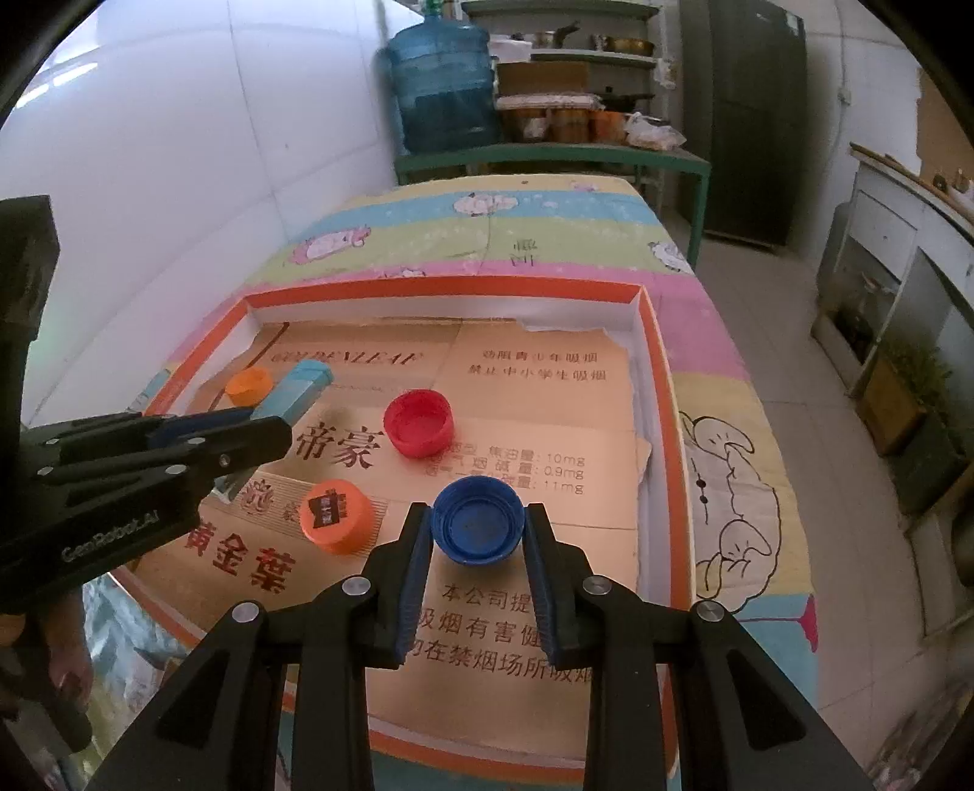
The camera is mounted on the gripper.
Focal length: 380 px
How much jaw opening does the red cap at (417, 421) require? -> approximately 30 mm
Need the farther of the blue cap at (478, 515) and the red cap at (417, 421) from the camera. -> the red cap
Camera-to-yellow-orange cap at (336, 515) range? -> approximately 136 mm
